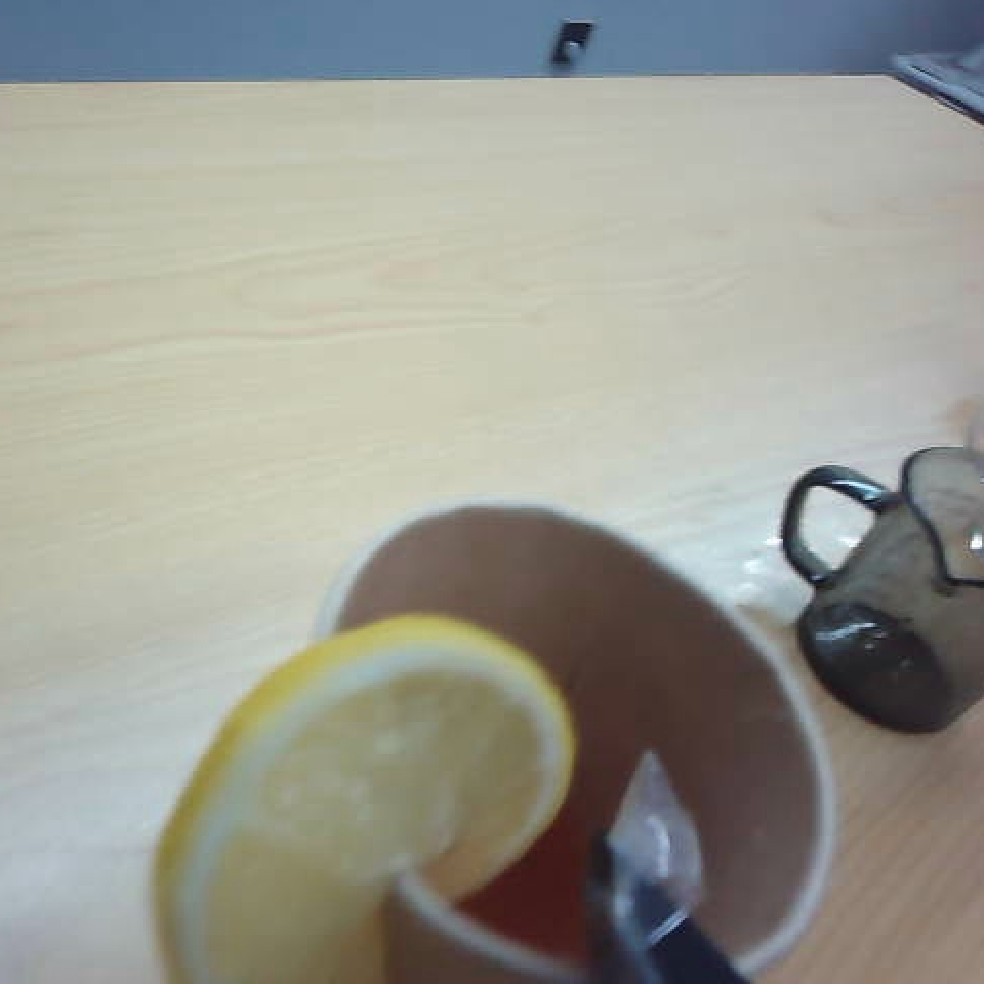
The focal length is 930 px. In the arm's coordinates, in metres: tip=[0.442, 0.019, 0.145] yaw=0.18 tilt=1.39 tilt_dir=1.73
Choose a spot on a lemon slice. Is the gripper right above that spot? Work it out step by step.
Lemon slice: at (361, 798)
Spot straight below the gripper: (264, 886)
Gap right in the image ≈ 0.010 m
Gap up in the image ≈ 0.009 m
Image right, in the arm's axes = (cos(yaw), sin(yaw)) = (cos(0.18), sin(0.18)) = (0.984, 0.179)
Image up, in the arm's axes = (-sin(yaw), cos(yaw)) = (-0.179, 0.984)
Move = gap right × image right + gap up × image up = 0.010 × (0.984, 0.179) + 0.009 × (-0.179, 0.984) = (0.008, 0.011) m
New position = tip + move = (0.442, 0.019) + (0.008, 0.011) = (0.450, 0.030) m
Distance to move = √(0.008² + 0.011²) = 0.014 m
Lined up (within 0.02 m)? 0.014 < 0.02, so yes
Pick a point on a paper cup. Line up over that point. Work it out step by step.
Paper cup: at (712, 700)
Spot straight below the gripper: (264, 886)
Gap right in the image ≈ 0.068 m
Gap up in the image ≈ 0.045 m
Image right, in the arm's axes = (cos(yaw), sin(yaw)) = (cos(0.18), sin(0.18)) = (0.984, 0.179)
Image up, in the arm's axes = (-sin(yaw), cos(yaw)) = (-0.179, 0.984)
Move = gap right × image right + gap up × image up = 0.068 × (0.984, 0.179) + 0.045 × (-0.179, 0.984) = (0.059, 0.056) m
New position = tip + move = (0.442, 0.019) + (0.059, 0.056) = (0.501, 0.075) m
Distance to move = √(0.059² + 0.056²) = 0.081 m
Already lined up (within 0.02 m)? 0.081 ≥ 0.02, so no
